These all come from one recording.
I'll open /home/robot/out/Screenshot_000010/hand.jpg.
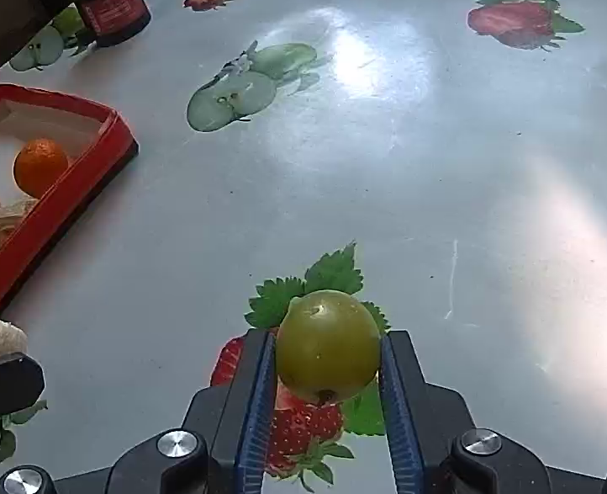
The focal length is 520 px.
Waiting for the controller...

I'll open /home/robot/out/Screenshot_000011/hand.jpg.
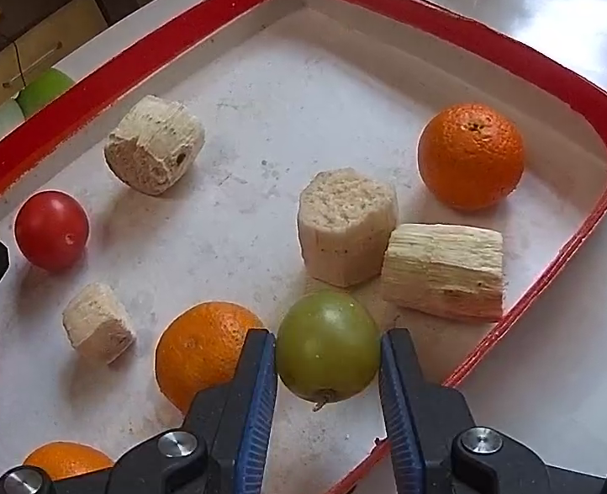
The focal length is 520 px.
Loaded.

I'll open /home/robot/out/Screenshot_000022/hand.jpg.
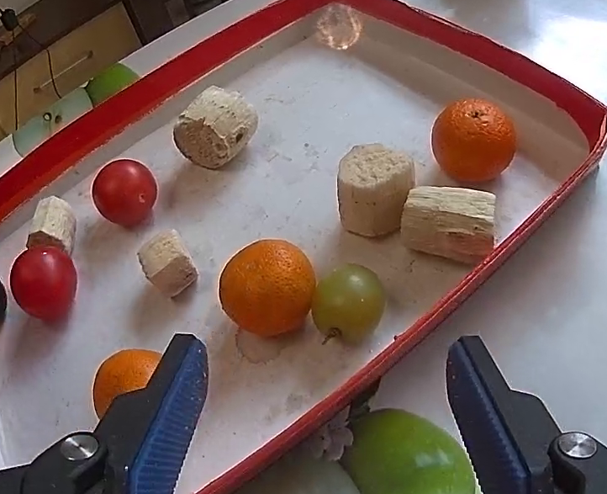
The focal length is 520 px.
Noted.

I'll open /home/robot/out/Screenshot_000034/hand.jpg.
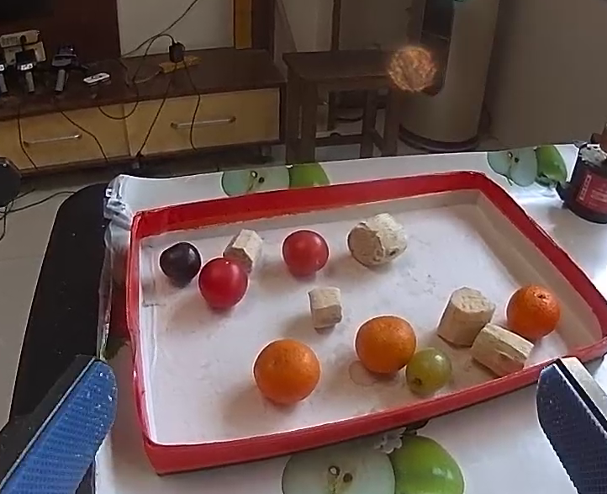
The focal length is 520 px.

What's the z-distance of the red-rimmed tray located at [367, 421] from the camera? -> Estimated at 24.4 centimetres.
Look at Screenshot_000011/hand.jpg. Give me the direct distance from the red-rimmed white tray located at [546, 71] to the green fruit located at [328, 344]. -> approx 13.4 centimetres
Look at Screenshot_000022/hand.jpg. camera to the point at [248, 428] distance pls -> It's about 17.6 centimetres away.
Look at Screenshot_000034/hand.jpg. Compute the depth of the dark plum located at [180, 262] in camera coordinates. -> About 34.7 centimetres.
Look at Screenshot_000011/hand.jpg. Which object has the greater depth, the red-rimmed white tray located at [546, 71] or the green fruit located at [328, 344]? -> It would be the red-rimmed white tray.
